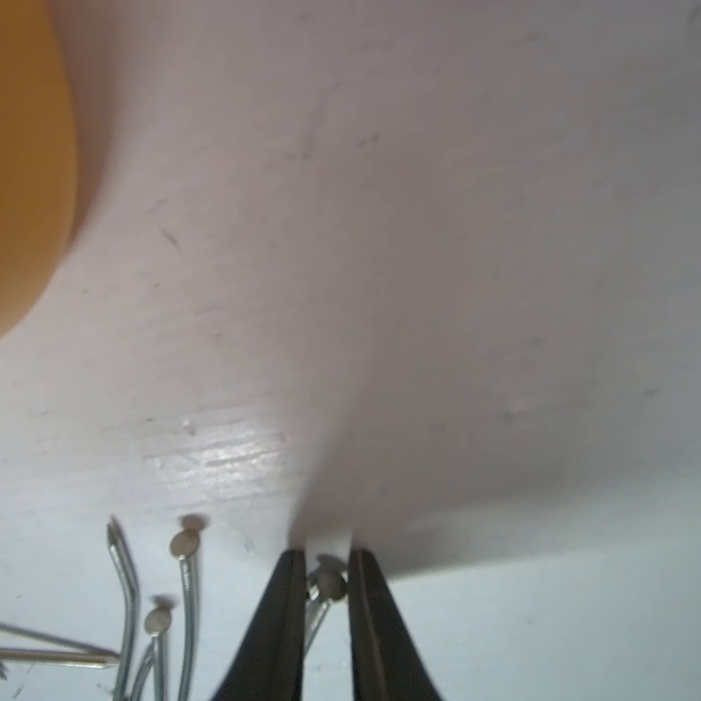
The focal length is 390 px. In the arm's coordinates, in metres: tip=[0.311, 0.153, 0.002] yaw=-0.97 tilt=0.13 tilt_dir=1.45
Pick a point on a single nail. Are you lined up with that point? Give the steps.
Single nail: pixel (328, 586)
Where the gripper would land: (328, 570)
Offset right in the picture ≈ 0.000 m
Offset up in the picture ≈ 0.002 m
Picture right, in the arm's axes = (cos(yaw), sin(yaw)) = (cos(-0.97), sin(-0.97)) = (0.565, -0.825)
Picture up, in the arm's axes = (-sin(yaw), cos(yaw)) = (0.825, 0.565)
Move = offset right * picture right + offset up * picture up = 0.000 * (0.565, -0.825) + 0.002 * (0.825, 0.565) = (0.002, 0.001) m
New position = tip + move = (0.311, 0.153) + (0.002, 0.001) = (0.313, 0.154) m
Length of the move = sqrt(0.002^2 + 0.001^2) = 0.002 m
Lined up (within 0.02 m)? 0.002 < 0.02, so yes
